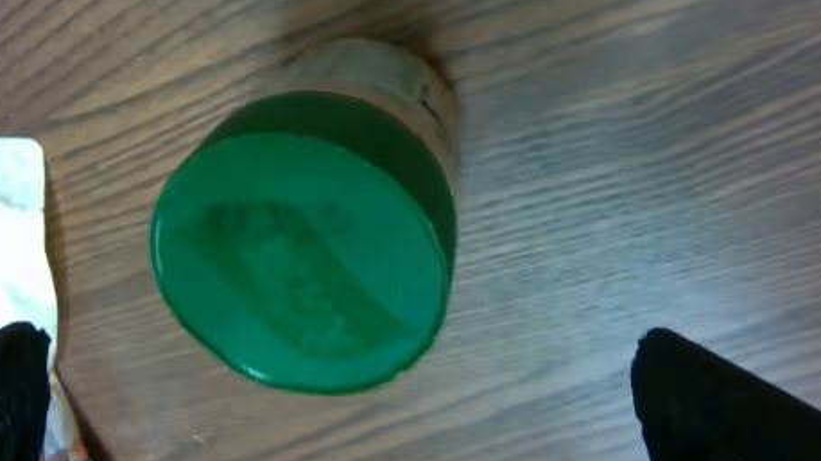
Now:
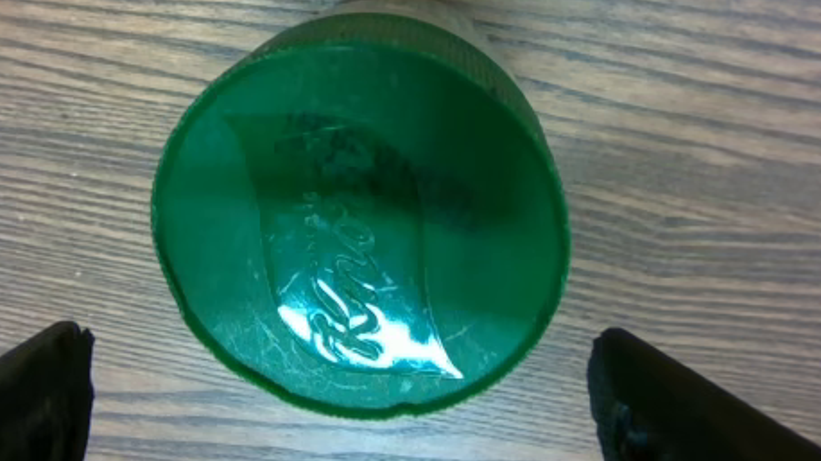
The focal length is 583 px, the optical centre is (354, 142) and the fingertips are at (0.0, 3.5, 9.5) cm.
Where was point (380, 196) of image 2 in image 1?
[287, 235]
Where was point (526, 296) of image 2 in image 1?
[420, 255]
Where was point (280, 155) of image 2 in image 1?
[216, 238]
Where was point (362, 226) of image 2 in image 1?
[292, 258]
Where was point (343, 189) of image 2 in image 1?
[263, 241]
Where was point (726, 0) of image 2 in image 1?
out of view
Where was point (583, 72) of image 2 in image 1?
[489, 24]
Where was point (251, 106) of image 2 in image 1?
[182, 216]
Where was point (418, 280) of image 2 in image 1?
[347, 277]
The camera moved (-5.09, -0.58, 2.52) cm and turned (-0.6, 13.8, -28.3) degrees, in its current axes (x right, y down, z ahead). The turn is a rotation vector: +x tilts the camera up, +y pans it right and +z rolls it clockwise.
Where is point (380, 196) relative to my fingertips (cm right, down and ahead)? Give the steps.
Match in image 1: (287, 235)
Lens distortion: small
With the camera's turn undone = (287, 235) rotated by (0.6, -13.8, 28.3) degrees = (106, 154)
Parallax in x = 106 - 380 = -274 px
Pixels from centre = 106 - 354 = -248 px
Depth = (focal length × move right - pixels from centre × move ahead) / parallax = (583 × (-5.09) - (-248) × 2.52) / (-274) = (-2967.47 - (-624.96)) / (-274) = -2342.51 / (-274) = 8.5 cm
Right of the camera = (x - centre x) × depth / focal length = (380 - 354) × 8.5 / 583 = 0.4 cm
Down from the camera = (y - centre y) × depth / focal length = (196 - 142) × 8.5 / 583 = 0.8 cm
From the fingertips = (right, down, depth) - fingertips = (0.4, 0.8, 8.5) - (0.0, 3.5, 9.5) = (0.4, -2.7, -1.0) cm
Is that point where the fingertips would close? no
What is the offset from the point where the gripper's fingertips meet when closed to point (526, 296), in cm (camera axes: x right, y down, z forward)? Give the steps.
Match in image 1: (420, 255)
Lens distortion: small
With the camera's turn undone = (420, 255) rotated by (0.6, -13.8, 28.3) degrees = (224, 234)
Parallax in x = 224 - 526 = -302 px
Pixels from centre = 224 - 354 = -130 px
Depth = (focal length × move right - pixels from centre × move ahead) / parallax = (583 × (-5.09) - (-130) × 2.52) / (-302) = (-2967.47 - (-327.6)) / (-302) = -2639.87 / (-302) = 8.7 cm
Right of the camera = (x - centre x) × depth / focal length = (526 - 354) × 8.7 / 583 = 2.6 cm
Down from the camera = (y - centre y) × depth / focal length = (296 - 142) × 8.7 / 583 = 2.3 cm
From the fingertips = (right, down, depth) - fingertips = (2.6, 2.3, 8.7) - (0.0, 3.5, 9.5) = (2.6, -1.2, -0.8) cm
Is that point where the fingertips would close? maybe
